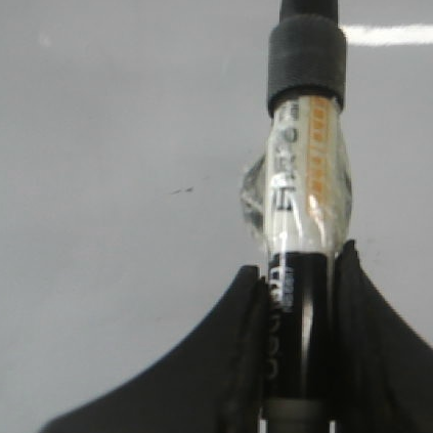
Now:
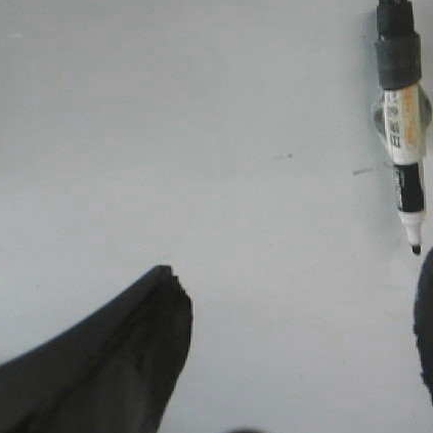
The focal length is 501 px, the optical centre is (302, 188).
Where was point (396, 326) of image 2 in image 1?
hidden
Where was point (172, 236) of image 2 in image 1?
[34, 297]
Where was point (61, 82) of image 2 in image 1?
out of view
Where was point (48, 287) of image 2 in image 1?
out of view
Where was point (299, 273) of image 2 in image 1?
hidden
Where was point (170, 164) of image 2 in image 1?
[39, 197]
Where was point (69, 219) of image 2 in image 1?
out of view
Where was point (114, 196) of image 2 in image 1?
out of view
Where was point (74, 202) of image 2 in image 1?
out of view
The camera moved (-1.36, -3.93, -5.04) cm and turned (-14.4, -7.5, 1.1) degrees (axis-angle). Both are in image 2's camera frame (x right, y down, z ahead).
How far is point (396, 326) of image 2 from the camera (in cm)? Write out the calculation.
In image 1: hidden, so can't triangulate
Depth by eye ~ 33.0 cm
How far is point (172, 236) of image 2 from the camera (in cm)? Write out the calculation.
In image 1: (34, 297)
Lens distortion: small
Without the rotation = (34, 297) rotated by (14.4, 7.5, -1.1) degrees = (119, 171)
Disparity in y = 171 - 236 = -65 px
Pixels from centre = 171 - 188 = -17 px
Depth = (focal length * move down - pixels from centre * move ahead) / disparity = (501 * (-3.93) - (-17) * (-5.04)) / (-65) = (-1968.93 - 85.68) / (-65) = -2054.61 / (-65) = 31.6 cm
